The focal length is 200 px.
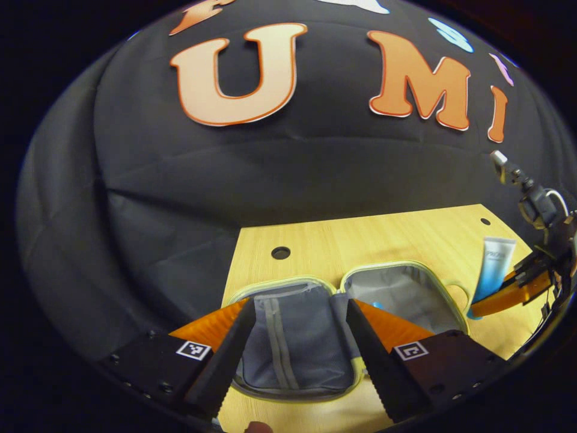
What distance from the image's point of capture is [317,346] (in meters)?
0.258

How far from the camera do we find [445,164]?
448 millimetres

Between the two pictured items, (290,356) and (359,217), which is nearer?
(290,356)

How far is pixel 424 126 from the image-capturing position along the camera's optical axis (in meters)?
0.369

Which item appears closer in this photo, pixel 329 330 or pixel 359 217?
pixel 329 330

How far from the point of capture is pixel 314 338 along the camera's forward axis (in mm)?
274

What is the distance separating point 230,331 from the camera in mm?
91

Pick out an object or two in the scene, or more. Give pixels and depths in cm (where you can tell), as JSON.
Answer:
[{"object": "small suitcase", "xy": [302, 355], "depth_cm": 24.8}, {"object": "white tube", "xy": [496, 261]}, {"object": "black cloth wall", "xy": [279, 169], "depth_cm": 46.7}, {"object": "wooden table", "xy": [374, 240], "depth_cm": 55.2}]

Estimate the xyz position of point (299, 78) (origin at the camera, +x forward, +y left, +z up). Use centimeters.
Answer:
(29.5, -1.5, 31.8)

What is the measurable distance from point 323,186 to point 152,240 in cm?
58.4

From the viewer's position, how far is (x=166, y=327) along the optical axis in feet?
1.780

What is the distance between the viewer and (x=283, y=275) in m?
0.471

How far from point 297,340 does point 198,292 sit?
21.15 inches

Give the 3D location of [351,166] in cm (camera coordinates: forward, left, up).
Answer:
(46.5, -16.1, 14.9)

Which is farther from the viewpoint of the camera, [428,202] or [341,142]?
[428,202]

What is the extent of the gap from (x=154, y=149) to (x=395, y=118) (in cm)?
61.0

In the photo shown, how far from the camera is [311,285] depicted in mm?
373

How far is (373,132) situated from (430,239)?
1.443ft
